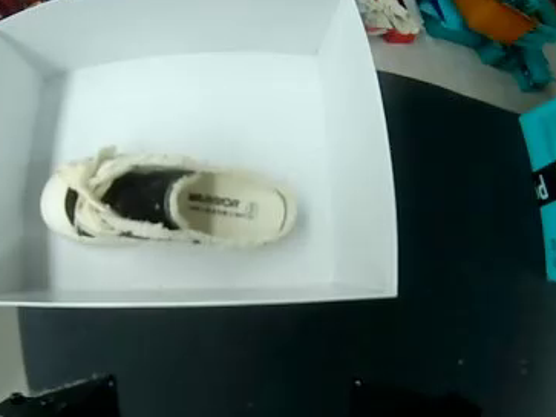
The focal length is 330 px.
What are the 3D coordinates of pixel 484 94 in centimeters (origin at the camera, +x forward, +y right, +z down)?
(141.3, 111.8, -66.2)

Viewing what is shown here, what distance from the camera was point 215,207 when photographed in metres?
0.319

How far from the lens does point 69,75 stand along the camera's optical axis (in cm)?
34.8

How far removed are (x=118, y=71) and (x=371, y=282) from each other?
38.1cm

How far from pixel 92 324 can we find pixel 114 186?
16.0cm

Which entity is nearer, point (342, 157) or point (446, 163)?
point (342, 157)

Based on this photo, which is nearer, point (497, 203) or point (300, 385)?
point (300, 385)

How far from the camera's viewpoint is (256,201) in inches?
12.47

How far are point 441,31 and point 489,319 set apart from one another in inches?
60.49

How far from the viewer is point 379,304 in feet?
1.158

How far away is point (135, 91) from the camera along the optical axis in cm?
35.5

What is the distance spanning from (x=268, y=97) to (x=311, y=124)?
0.198ft

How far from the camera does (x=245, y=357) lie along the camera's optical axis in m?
0.319

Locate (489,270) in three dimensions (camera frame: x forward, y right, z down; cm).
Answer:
(38.8, 30.6, 7.1)

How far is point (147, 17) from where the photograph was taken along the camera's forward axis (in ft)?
0.970

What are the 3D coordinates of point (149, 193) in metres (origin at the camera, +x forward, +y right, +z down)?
(0.278, -0.115, -0.016)

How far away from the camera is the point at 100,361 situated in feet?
0.960

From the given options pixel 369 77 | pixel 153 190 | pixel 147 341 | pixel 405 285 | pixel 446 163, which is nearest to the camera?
pixel 369 77

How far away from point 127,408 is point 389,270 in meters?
0.315

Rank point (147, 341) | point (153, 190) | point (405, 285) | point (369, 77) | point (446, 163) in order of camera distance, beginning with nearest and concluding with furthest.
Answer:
point (369, 77) < point (153, 190) < point (147, 341) < point (405, 285) < point (446, 163)

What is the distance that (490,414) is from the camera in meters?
0.354

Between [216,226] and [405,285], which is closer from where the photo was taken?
[216,226]

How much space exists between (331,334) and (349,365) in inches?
1.79
